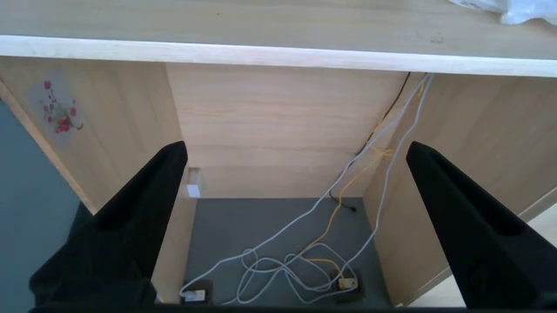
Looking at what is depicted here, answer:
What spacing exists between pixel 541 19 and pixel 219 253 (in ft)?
3.583

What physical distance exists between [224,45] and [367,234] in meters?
1.133

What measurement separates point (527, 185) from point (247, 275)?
0.887 metres

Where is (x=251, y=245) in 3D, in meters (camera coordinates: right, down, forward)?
(-0.123, 0.334, 1.158)

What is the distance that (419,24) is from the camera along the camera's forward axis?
0.313 meters

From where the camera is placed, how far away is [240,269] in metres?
1.100

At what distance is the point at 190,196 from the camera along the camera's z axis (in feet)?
3.685

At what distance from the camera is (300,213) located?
125.4cm

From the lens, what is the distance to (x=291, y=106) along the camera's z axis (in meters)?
0.928

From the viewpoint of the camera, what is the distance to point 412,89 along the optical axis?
2.871 ft

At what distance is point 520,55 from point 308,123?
2.393 ft

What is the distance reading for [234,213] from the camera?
4.057 ft

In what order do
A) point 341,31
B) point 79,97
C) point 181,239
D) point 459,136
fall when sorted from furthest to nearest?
point 181,239, point 459,136, point 79,97, point 341,31

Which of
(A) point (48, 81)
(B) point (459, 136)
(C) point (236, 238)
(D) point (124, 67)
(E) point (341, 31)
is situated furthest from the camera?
(C) point (236, 238)

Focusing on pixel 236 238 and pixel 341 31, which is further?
pixel 236 238

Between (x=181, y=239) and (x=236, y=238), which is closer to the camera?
(x=181, y=239)

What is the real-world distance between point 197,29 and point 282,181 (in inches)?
38.22

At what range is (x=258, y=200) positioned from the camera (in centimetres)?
128.2

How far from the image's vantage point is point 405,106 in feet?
3.034

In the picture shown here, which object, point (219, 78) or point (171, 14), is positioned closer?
point (171, 14)

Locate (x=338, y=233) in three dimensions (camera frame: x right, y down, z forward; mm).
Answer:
(235, 298, 1211)

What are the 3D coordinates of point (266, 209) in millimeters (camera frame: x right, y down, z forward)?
(-65, 207, 1257)

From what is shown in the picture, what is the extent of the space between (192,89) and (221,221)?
58.2 centimetres
